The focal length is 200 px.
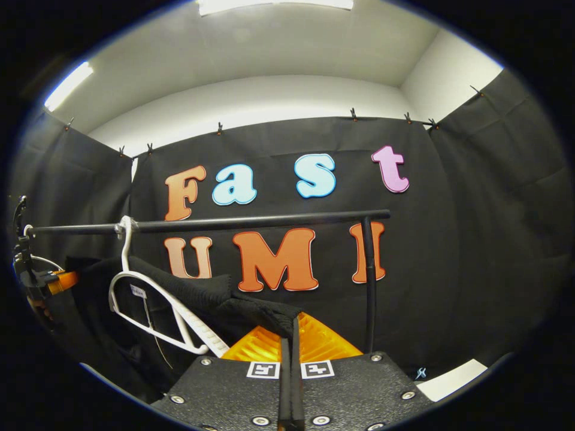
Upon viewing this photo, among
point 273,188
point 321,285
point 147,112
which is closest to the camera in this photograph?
point 321,285

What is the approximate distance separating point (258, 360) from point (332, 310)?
2.778 ft

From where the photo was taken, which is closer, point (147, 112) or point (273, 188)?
point (273, 188)

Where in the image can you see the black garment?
(212, 293)

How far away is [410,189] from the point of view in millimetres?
890

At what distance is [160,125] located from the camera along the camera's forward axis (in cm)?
136.0

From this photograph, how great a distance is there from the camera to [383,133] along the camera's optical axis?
3.261 feet

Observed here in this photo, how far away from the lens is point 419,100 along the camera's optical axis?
142.2 cm

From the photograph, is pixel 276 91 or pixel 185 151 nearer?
pixel 185 151

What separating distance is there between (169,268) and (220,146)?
86.8 cm

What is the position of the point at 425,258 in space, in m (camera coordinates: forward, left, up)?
(0.795, -0.730, -0.254)

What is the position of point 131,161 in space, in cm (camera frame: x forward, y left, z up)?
(104.0, 118.8, 48.1)

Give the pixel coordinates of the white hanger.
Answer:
(153, 299)

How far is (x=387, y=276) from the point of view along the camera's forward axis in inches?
31.54

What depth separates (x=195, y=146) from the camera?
42.49 inches

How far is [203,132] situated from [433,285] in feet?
6.170

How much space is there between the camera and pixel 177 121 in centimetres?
136.8

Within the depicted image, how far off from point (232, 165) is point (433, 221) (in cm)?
117.8

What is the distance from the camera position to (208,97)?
148.7 cm
